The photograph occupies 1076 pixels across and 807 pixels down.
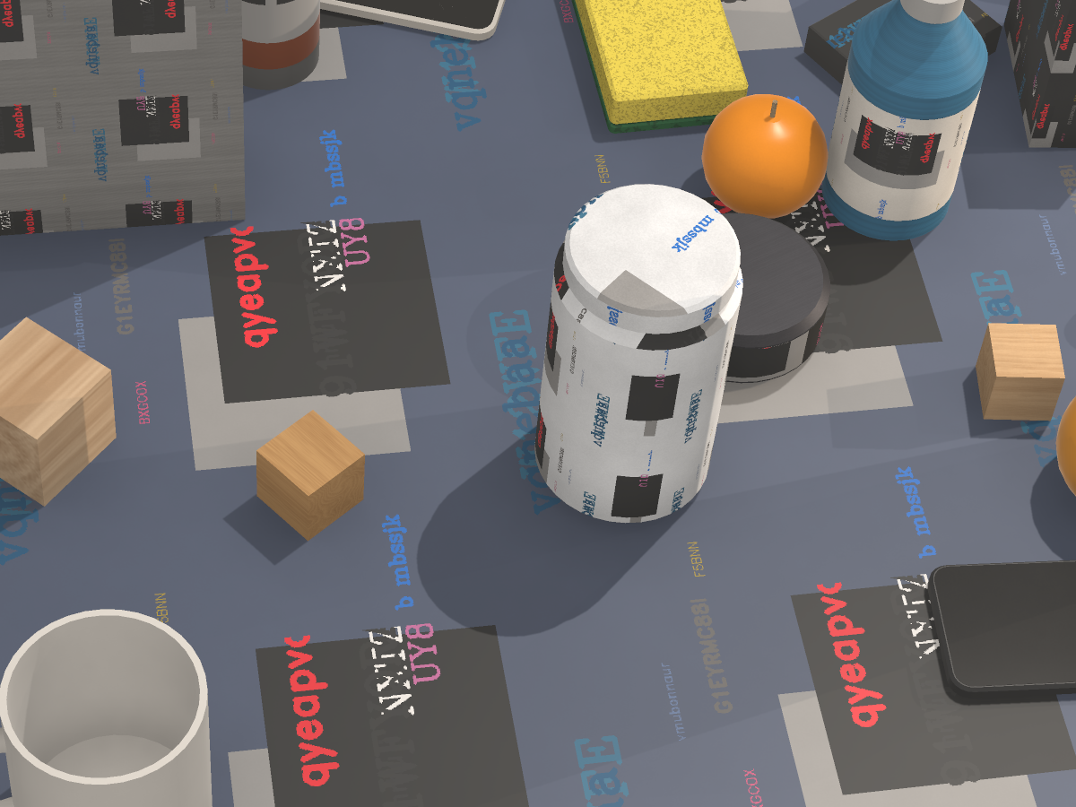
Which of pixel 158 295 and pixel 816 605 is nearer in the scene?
pixel 816 605

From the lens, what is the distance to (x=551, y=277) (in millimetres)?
1420

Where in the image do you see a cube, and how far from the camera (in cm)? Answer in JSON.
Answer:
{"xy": [50, 411], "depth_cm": 128.5}

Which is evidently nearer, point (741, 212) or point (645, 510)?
point (645, 510)

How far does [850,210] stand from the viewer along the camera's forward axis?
4.738ft

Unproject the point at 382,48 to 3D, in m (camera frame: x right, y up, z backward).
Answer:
(-0.081, 0.185, -1.509)

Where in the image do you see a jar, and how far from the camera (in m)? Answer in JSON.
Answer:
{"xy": [637, 351], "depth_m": 1.226}

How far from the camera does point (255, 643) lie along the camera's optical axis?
1276mm

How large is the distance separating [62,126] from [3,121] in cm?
2.8

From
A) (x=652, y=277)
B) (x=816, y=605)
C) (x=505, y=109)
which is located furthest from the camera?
(x=505, y=109)

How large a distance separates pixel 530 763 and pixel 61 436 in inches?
10.12

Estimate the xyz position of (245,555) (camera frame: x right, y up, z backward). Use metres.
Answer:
(-0.132, -0.069, -1.305)

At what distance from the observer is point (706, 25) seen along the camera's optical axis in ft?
4.914

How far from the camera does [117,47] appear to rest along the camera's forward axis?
4.339 feet

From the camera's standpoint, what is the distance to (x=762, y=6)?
1548mm

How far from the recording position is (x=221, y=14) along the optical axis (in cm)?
131.6

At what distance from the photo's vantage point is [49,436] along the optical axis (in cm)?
128.3

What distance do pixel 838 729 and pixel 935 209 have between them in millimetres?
303

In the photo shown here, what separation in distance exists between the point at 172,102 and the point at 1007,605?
452mm
